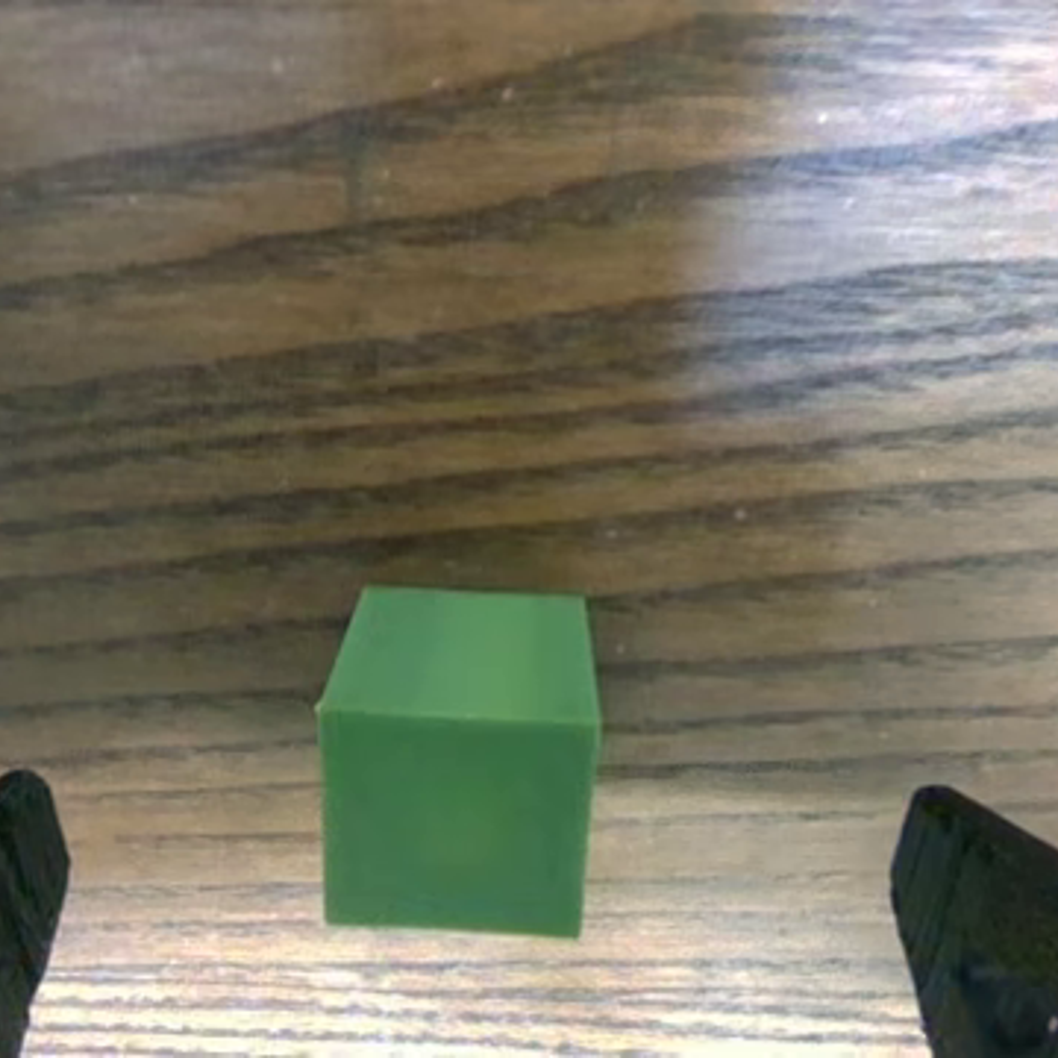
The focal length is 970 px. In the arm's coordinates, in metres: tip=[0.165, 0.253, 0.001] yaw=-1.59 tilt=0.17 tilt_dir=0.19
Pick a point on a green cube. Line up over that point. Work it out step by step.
Green cube: at (456, 762)
Where the gripper would land: (477, 834)
Offset right in the picture ≈ -0.002 m
Offset up in the picture ≈ 0.013 m
Picture right, in the arm's axes = (cos(yaw), sin(yaw)) = (cos(-1.59), sin(-1.59)) = (-0.019, -1.000)
Picture up, in the arm's axes = (-sin(yaw), cos(yaw)) = (1.000, -0.019)
Move = offset right × picture right + offset up × picture up = -0.002 × (-0.019, -1.000) + 0.013 × (1.000, -0.019) = (0.013, 0.002) m
Target = tip + move = (0.165, 0.253) + (0.013, 0.002) = (0.178, 0.255) m
Distance to move = √(0.013² + 0.002²) = 0.013 m
Lined up already (within 0.02 m)? 0.013 < 0.02, so yes
